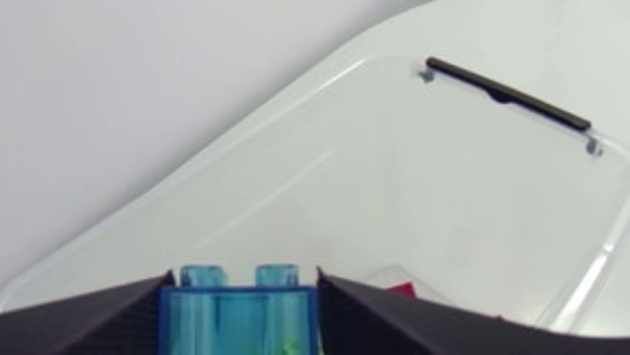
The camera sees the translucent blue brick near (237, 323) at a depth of 0.096 m.
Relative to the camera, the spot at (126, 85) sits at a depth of 0.459 m.
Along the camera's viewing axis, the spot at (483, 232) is 0.308 m out.
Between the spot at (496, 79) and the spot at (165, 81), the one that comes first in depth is the spot at (165, 81).
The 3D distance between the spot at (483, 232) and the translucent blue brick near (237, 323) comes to 0.247 m.
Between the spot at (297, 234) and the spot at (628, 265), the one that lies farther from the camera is the spot at (628, 265).
